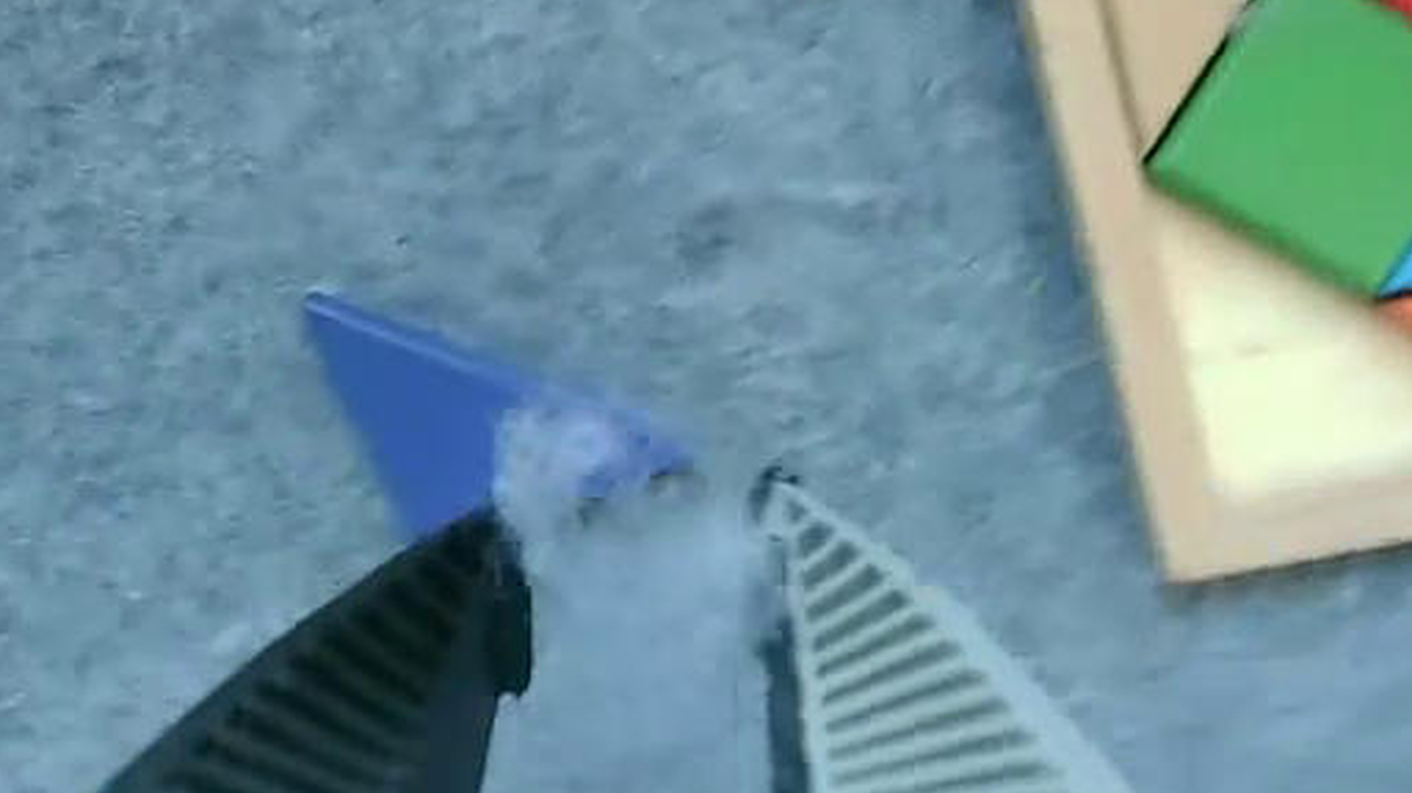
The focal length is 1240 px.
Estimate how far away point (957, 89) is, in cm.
18.5
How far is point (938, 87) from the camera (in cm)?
18.5
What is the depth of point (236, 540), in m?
0.203
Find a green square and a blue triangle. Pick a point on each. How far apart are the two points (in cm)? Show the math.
Green square: at (1338, 114), depth ≈ 17.1 cm
Blue triangle: at (429, 402), depth ≈ 19.0 cm
Offset in the image plane ≈ 13.3 cm
Depth offset = 19.0 - 17.1 = 1.9 cm
Straight-line distance = √(offset in the image plane² + depth offset²) = √(13.3² + 1.9²) = 13.4 cm
